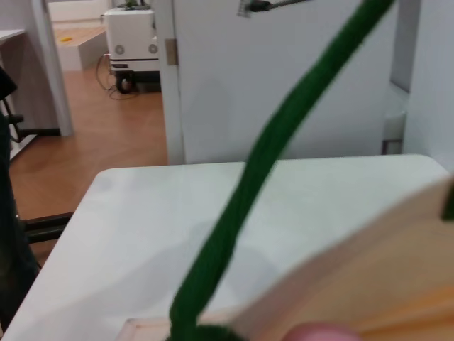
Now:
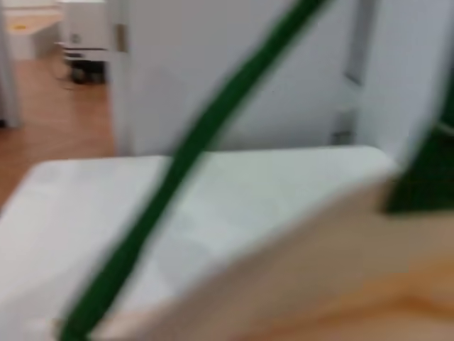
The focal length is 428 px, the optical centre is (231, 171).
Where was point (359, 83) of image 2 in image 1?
[407, 90]
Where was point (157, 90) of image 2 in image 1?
[208, 101]
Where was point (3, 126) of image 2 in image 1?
[58, 134]
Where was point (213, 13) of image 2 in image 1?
[262, 26]
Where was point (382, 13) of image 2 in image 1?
[431, 20]
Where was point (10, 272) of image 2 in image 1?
[82, 272]
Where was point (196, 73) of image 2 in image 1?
[245, 84]
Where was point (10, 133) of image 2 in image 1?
[63, 141]
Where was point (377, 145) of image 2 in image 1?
[429, 153]
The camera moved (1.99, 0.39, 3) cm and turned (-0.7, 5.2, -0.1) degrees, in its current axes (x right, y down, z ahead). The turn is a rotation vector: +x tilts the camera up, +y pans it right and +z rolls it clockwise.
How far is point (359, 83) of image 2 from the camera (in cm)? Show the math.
Match in image 1: (407, 90)
Lens distortion: small
Corrected for the turn = (407, 90) rotated by (0.7, -5.2, 0.1) degrees = (364, 88)
Shift in x = 364 - 359 = 5 px, too small to triangulate
Depth by eye ≈ 91.6 cm
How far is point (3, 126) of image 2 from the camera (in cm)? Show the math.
Match in image 1: (58, 134)
Lens distortion: small
Corrected for the turn = (58, 134) rotated by (0.7, -5.2, 0.1) degrees = (11, 127)
Shift in x = 11 - 3 = 8 px, too small to triangulate
Depth by eye ≈ 286.0 cm
